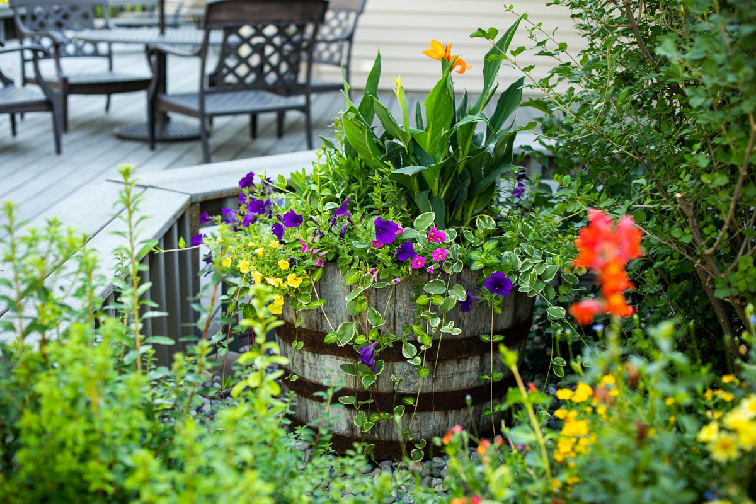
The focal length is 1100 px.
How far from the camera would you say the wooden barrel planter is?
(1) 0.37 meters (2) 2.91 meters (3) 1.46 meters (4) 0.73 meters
(2) 2.91 meters
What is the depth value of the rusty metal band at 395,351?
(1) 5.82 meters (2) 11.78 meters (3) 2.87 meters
(3) 2.87 meters
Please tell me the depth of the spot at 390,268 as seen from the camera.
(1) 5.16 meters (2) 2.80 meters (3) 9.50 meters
(2) 2.80 meters
